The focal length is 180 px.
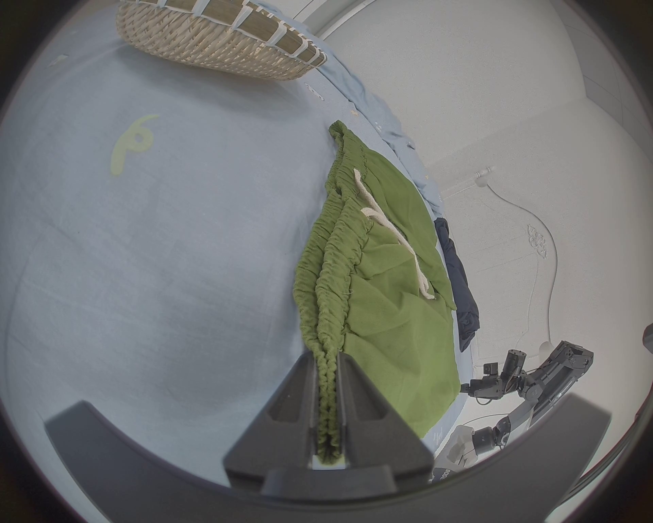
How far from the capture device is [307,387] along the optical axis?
0.062m

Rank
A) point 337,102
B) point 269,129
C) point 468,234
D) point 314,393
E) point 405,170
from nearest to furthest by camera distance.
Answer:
1. point 314,393
2. point 269,129
3. point 337,102
4. point 405,170
5. point 468,234

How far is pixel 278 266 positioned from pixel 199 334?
0.058 m

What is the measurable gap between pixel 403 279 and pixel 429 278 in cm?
15.2

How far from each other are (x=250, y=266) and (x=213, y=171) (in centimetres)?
6.5

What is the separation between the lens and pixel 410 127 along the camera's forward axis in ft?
4.199

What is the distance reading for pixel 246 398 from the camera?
0.223ft

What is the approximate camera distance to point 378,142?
469 mm

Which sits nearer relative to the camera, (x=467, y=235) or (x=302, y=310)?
(x=302, y=310)

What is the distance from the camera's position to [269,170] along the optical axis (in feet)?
0.404

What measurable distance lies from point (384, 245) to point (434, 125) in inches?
74.36

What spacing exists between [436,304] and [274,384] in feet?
0.928

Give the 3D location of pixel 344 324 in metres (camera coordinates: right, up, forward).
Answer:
(0.012, -0.039, 0.106)

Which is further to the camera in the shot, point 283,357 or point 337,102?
point 337,102

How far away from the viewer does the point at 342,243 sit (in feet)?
0.399

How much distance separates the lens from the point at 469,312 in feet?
1.670

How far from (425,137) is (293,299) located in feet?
6.499

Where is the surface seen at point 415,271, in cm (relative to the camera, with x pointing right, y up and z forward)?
(9.0, -1.0, 16.7)

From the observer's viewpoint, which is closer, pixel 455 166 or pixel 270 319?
pixel 270 319

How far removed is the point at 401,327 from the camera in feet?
0.396

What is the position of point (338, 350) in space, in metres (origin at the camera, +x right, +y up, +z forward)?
(0.007, -0.049, 0.092)

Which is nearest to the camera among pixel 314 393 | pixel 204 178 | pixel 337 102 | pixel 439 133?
pixel 314 393

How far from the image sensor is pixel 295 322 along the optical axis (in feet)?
0.331
